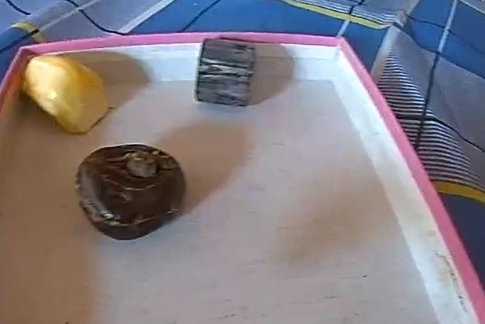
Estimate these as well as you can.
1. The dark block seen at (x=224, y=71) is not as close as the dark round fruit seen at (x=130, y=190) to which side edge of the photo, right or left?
Left
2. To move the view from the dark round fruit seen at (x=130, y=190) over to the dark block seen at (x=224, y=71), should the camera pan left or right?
Right
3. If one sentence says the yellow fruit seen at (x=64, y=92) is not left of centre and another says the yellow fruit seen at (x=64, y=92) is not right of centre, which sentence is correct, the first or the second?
The second
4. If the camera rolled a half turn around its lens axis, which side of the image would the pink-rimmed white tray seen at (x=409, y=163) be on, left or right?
Left
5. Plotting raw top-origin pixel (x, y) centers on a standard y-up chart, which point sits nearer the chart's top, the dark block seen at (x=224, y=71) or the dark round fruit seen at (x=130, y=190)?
The dark round fruit
